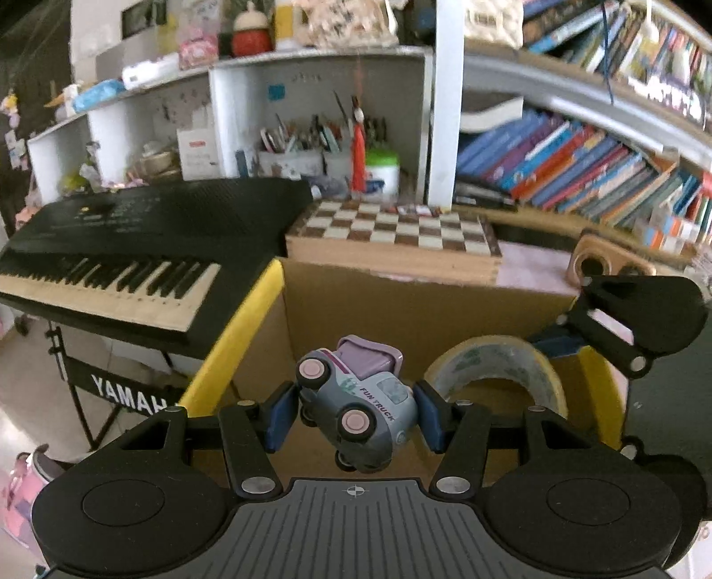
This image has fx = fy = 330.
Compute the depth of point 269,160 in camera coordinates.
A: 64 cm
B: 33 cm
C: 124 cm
A
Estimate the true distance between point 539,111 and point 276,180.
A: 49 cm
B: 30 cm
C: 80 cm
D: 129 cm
A
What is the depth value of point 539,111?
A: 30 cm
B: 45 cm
B
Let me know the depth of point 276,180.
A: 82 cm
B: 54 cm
B
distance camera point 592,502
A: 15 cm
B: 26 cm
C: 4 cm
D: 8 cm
C
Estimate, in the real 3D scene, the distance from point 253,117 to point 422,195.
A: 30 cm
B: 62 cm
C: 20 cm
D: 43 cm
D
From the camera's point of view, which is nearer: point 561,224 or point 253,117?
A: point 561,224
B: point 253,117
A
